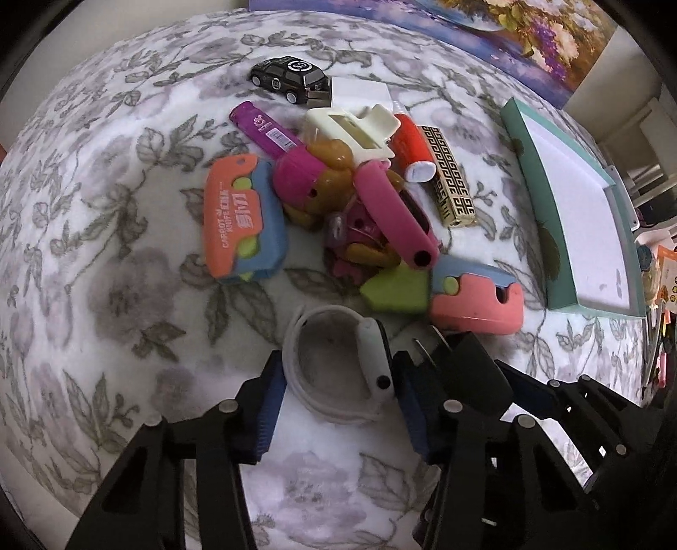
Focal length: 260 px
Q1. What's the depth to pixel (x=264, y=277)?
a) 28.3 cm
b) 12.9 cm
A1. b) 12.9 cm

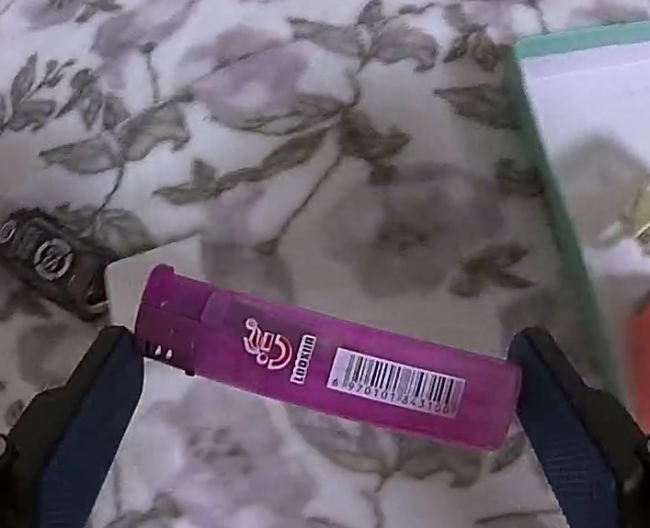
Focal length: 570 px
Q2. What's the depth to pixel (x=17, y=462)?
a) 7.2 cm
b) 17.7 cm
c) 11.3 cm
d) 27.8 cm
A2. a) 7.2 cm

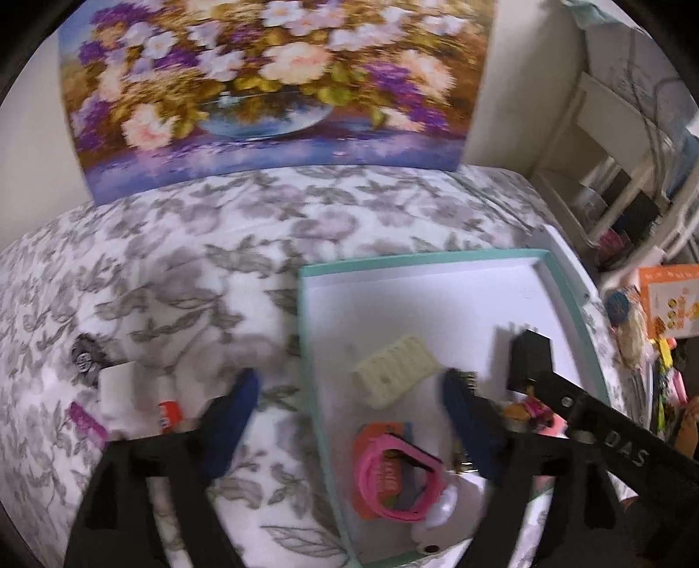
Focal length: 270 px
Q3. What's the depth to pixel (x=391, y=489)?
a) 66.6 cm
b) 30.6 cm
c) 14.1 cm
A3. c) 14.1 cm

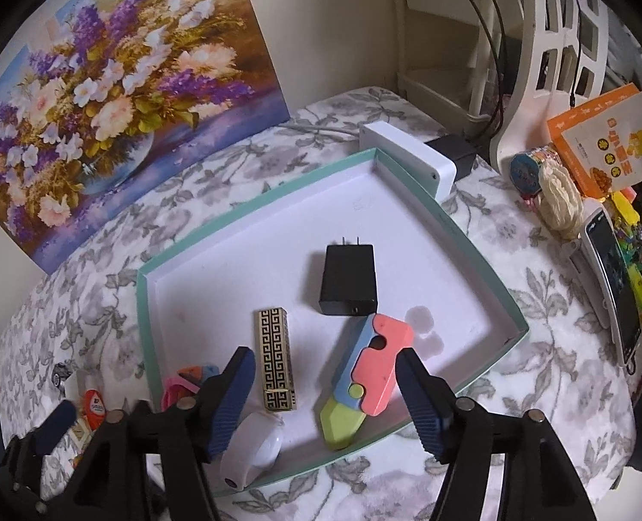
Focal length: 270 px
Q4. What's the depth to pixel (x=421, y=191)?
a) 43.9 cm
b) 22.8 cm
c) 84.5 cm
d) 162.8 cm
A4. b) 22.8 cm

